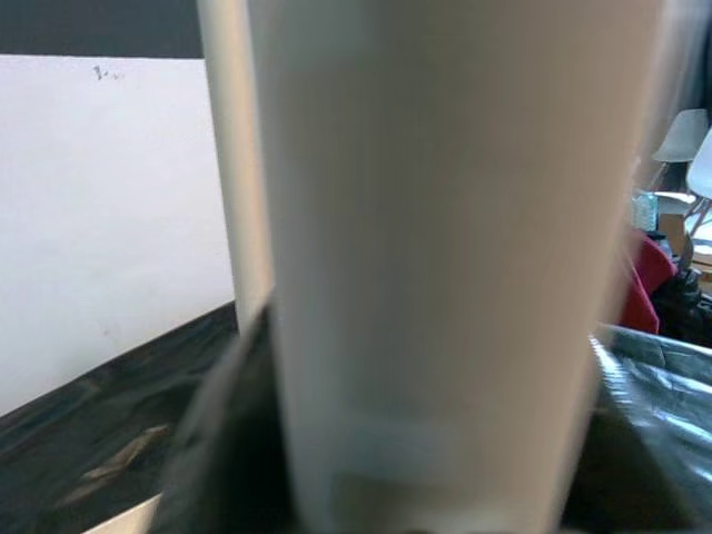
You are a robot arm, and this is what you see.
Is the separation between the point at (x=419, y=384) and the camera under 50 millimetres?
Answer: no
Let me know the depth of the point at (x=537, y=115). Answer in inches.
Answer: 1.8 inches from the camera.
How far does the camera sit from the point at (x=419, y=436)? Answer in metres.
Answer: The point at (x=419, y=436) sits about 0.064 metres away.
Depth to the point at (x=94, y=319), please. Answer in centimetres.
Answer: The point at (x=94, y=319) sits about 47.7 centimetres away.
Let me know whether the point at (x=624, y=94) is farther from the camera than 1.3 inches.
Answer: yes
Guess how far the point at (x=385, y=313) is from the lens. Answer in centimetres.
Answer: Maybe 5.7 centimetres.
